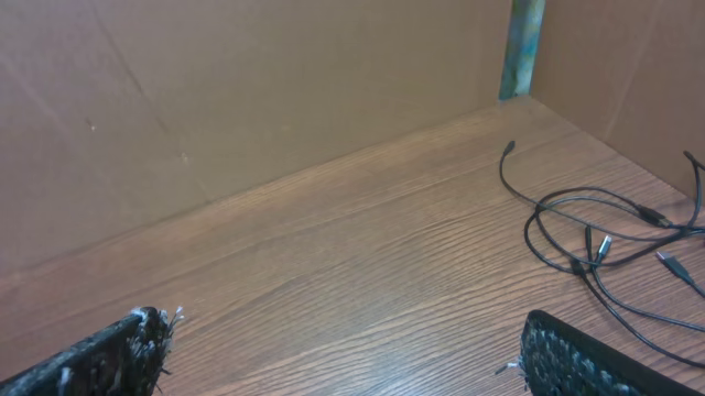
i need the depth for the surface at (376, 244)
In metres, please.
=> From the viewpoint of this photo, the surface at (376, 244) is 0.586 m away.
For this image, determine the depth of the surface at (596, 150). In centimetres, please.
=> The surface at (596, 150) lies at roughly 64.8 cm from the camera.
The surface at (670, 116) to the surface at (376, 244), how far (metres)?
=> A straight line from the surface at (670, 116) to the surface at (376, 244) would be 0.486 m long.
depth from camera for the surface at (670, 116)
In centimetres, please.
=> The surface at (670, 116) has a depth from the camera of 53.2 cm.
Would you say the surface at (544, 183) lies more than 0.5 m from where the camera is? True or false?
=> True.
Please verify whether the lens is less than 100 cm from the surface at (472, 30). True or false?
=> True.
